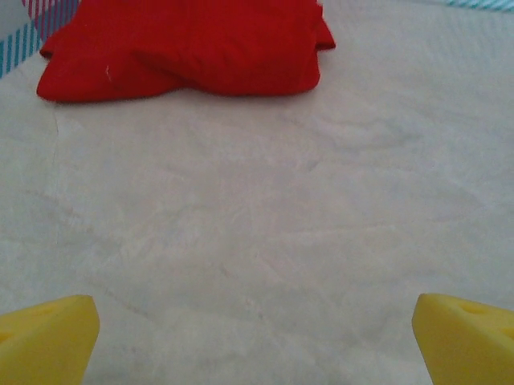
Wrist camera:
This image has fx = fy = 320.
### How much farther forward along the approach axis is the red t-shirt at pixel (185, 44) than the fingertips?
18 centimeters.

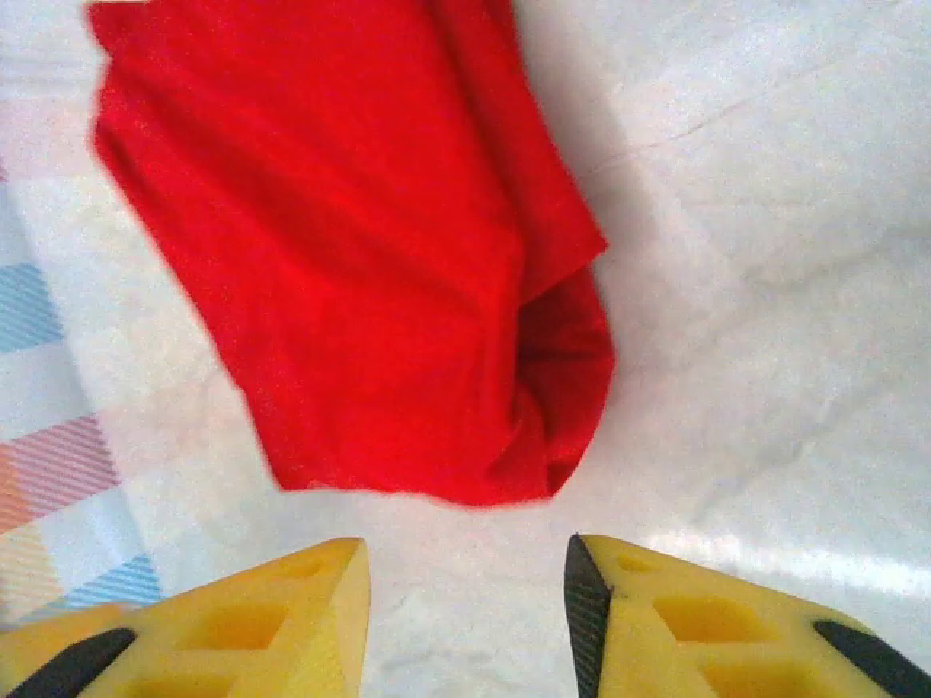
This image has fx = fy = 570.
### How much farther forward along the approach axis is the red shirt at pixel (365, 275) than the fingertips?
11 centimeters.

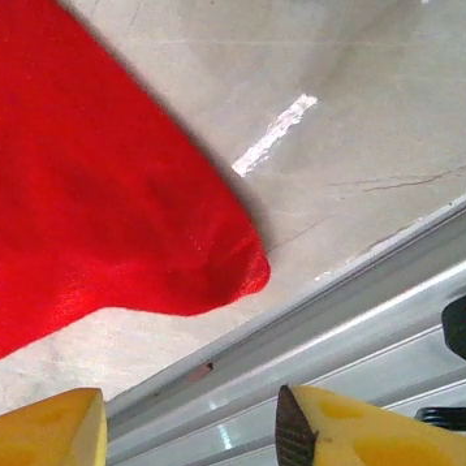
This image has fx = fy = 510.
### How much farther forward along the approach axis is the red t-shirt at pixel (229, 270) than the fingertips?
6 centimeters.

